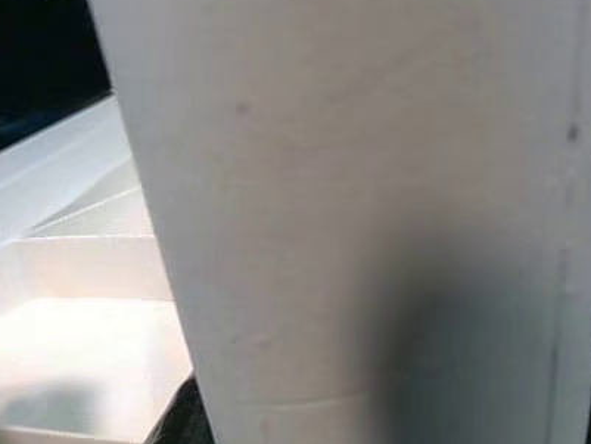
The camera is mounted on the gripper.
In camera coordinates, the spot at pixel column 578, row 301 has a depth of 2.1 inches.
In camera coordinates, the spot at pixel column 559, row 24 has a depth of 1.8 inches.
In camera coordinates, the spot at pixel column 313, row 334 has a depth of 2.0 inches.
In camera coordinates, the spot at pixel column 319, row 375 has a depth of 2.0 inches.
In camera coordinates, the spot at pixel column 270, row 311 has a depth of 2.1 inches.
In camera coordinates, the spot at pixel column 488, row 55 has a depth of 1.9 inches.
